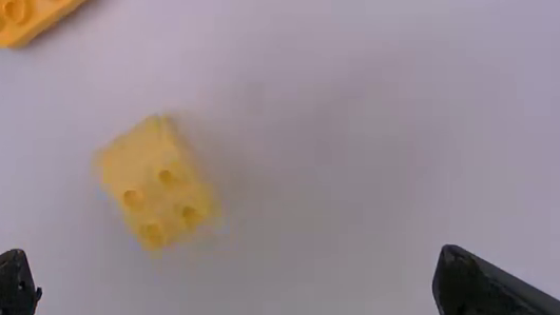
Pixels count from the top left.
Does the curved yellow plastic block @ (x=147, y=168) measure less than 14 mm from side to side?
No
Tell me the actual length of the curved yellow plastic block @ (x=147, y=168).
Around 0.047 m long.
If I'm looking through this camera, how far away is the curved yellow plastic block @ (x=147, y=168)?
It's 0.159 m away.
